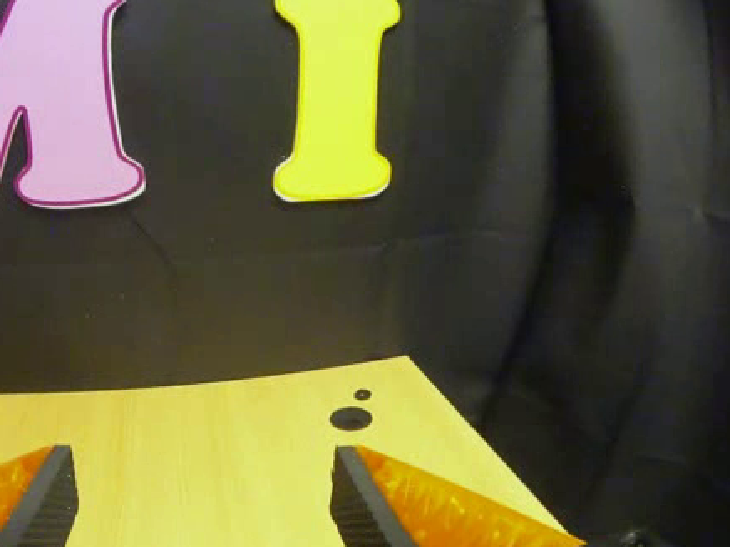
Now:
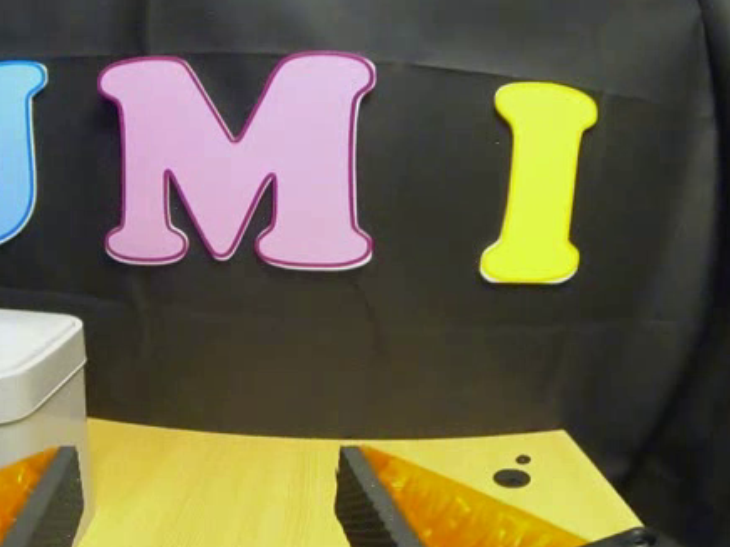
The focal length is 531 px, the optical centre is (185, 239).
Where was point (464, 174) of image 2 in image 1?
[244, 87]
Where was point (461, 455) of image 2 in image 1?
[292, 395]
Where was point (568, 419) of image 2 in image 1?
[407, 343]
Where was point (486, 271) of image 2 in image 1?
[281, 190]
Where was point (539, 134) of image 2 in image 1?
[331, 36]
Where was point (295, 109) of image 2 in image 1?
[40, 33]
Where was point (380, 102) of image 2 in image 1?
[138, 16]
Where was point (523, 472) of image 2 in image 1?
[363, 409]
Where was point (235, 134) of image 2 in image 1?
out of view
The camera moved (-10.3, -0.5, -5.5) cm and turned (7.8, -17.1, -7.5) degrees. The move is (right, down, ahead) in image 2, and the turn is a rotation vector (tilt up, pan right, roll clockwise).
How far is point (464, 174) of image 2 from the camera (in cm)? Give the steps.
Same point in image 1: (244, 87)
Lens distortion: too large to triangulate
Depth ≈ 64.2 cm
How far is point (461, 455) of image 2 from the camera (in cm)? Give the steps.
Same point in image 1: (292, 395)
Lens distortion: too large to triangulate
Depth ≈ 66.6 cm
